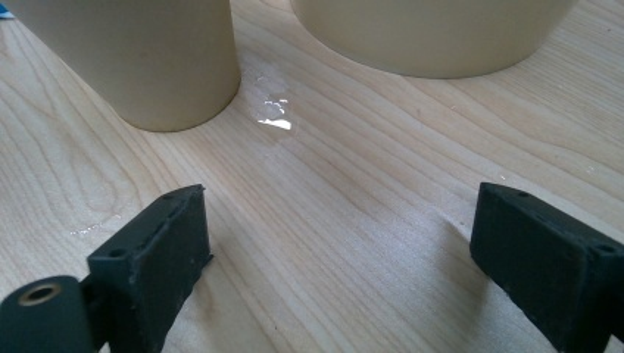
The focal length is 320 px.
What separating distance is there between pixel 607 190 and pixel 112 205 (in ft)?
0.563

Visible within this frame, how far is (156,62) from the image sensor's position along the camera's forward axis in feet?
0.306

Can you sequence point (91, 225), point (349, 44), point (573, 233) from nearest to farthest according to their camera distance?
point (573, 233), point (91, 225), point (349, 44)

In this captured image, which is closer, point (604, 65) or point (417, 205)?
point (417, 205)

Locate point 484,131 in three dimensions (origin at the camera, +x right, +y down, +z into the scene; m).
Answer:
(0.068, -0.018, 0.123)

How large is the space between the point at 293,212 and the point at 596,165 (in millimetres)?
112

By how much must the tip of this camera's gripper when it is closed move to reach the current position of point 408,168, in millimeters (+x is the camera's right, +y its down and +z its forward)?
(26, -11, 3)

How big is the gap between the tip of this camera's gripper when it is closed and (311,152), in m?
0.021

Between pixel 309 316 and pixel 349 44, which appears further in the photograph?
pixel 349 44

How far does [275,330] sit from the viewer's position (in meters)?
0.090

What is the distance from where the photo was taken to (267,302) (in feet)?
0.308

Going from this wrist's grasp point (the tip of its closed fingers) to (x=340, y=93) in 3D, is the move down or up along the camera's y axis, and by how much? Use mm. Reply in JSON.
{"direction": "up", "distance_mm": 43}

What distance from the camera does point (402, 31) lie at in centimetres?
11.9

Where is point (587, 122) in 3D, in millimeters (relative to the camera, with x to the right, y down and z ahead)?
(110, -22, 125)

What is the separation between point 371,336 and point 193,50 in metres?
0.100

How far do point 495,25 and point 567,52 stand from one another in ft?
0.196

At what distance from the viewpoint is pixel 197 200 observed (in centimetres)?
8.4

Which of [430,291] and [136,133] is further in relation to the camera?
[136,133]

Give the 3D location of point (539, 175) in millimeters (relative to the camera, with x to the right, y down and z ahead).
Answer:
(82, -1, 114)

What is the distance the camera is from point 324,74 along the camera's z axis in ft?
0.450

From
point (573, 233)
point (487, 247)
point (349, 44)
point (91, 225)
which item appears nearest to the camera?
point (573, 233)

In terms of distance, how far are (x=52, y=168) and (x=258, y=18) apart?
108 millimetres

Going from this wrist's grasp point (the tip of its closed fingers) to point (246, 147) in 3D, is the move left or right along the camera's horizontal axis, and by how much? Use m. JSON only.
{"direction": "left", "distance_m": 0.033}

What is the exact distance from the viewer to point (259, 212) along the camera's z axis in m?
0.107

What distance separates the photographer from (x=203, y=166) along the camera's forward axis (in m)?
0.115

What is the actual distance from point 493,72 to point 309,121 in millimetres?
84

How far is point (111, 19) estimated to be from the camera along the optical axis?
77 mm
